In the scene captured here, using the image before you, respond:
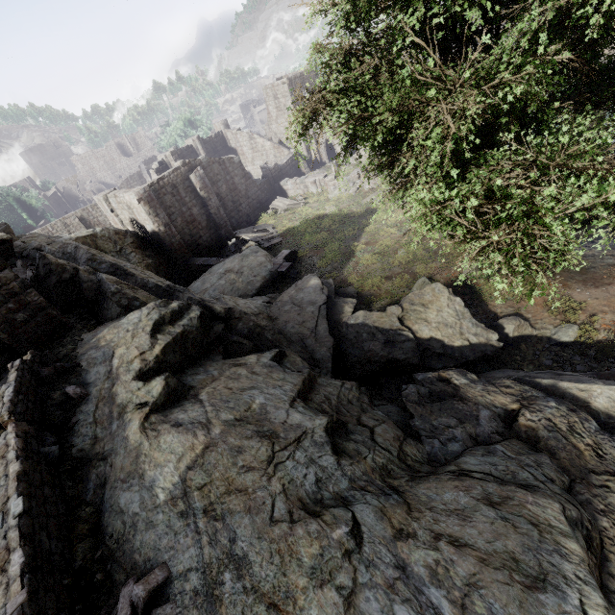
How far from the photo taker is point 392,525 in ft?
11.5

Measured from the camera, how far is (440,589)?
2.95 m

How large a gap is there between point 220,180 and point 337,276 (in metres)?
16.5

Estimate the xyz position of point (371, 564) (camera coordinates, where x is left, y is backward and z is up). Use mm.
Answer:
(-666, -3205, -2679)

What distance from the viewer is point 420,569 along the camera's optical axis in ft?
10.2

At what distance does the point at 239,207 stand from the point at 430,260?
2019cm

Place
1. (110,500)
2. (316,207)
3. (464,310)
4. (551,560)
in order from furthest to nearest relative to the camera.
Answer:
(316,207) > (464,310) > (110,500) > (551,560)

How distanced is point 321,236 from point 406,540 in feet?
67.9

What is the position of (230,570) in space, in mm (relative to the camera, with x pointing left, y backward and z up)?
(862, -3428, -2930)

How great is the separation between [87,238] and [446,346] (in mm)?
20646

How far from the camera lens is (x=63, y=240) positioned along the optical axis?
48.6ft

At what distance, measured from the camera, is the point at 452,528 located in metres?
3.41

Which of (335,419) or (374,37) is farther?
(374,37)

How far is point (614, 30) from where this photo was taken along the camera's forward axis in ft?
19.8

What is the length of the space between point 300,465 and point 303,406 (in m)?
1.21

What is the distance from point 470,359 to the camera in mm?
9320

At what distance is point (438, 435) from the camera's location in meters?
5.33

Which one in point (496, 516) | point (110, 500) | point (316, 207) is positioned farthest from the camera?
point (316, 207)

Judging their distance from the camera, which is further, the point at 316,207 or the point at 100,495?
the point at 316,207

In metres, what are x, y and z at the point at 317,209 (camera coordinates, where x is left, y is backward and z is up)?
(-0.89, -27.12, 8.69)

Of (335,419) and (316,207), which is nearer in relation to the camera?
(335,419)

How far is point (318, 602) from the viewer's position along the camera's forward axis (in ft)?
9.86

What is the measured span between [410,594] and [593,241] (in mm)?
15657
